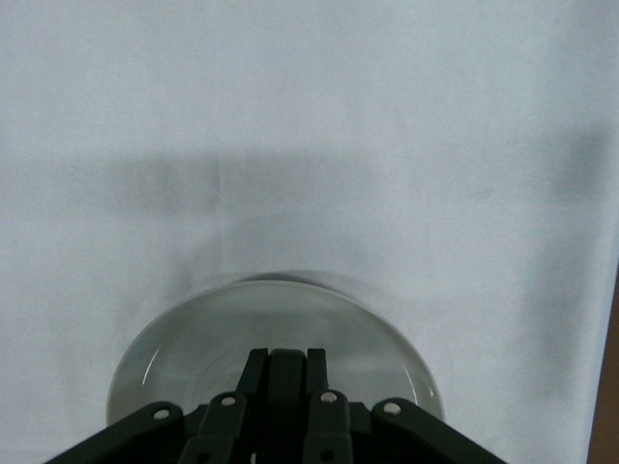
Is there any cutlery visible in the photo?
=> No, there is none.
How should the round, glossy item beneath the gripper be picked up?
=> It should be grasped gently by its rim and kept level while being lifted.
Roughly how far is point (49, 177) from the gray plate at pixel (204, 333) in the actual scene in centimetres? Digits only.
=> 11.5
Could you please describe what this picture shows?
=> The picture shows a black gripper positioned over a round, pale, glossy dish that rests on a white cloth, with a strip of brown surface visible at the right edge.
What's the depth to the gray plate at pixel (204, 333) in centimetres? Digits only.
=> 18.9
how far away is point (284, 45) from point (265, 215)
(Unit: centimetres) Digits only.
=> 8.1
How much distance separates the camera from point (17, 291) in centimetres? Digits only.
=> 20.9
